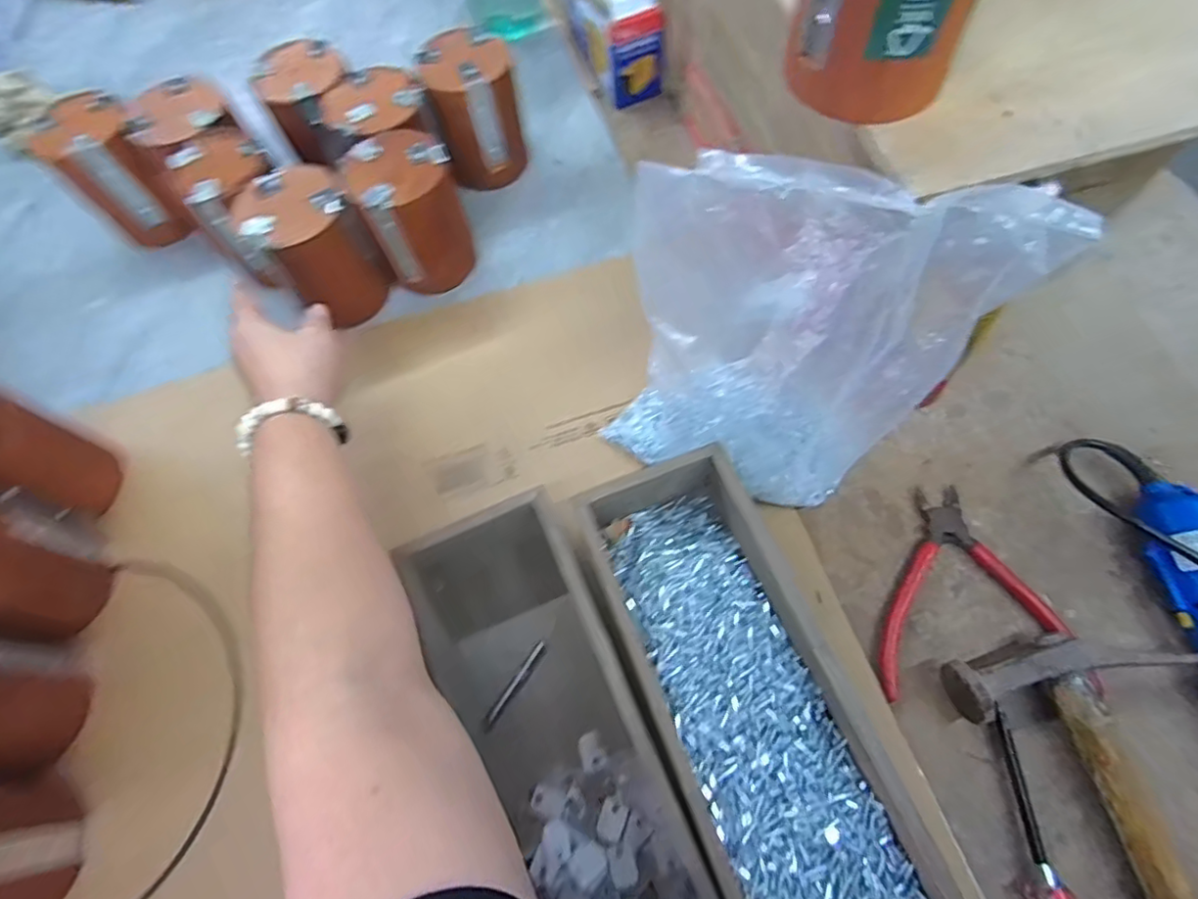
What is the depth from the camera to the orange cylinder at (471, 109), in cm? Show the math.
Edges: (450, 29), (508, 185)
Physical span across the view ≈ 14.6 cm
Apparent span = √((508 - 450)² + (185 - 29)²) = 166 px
Focal length ≈ 590 px
Distance = focal length · physical span / apparent span = 590 · 14.6 / 166 = 51.9 cm
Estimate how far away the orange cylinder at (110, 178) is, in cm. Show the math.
Edges: (51, 105), (194, 230)
Physical span across the view ≈ 16.3 cm
Apparent span = √((194 - 51)² + (230 - 105)²) = 190 px
Distance = focal length · physical span / apparent span = 590 · 16.3 / 190 = 50.6 cm
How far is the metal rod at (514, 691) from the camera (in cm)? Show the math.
Edges: (546, 642), (483, 731)
Physical span across the view ≈ 6.8 cm
Apparent span = √((546 - 483)² + (731 - 642)²) = 109 px
Distance = focal length · physical span / apparent span = 590 · 6.8 / 109 = 36.8 cm
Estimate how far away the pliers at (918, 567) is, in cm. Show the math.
Edges: (886, 698), (1068, 628)
Physical span across the view ≈ 12.9 cm
Apparent span = √((1068 - 886)² + (698 - 628)²) = 195 px
Distance = focal length · physical span / apparent span = 590 · 12.9 / 195 = 39.0 cm
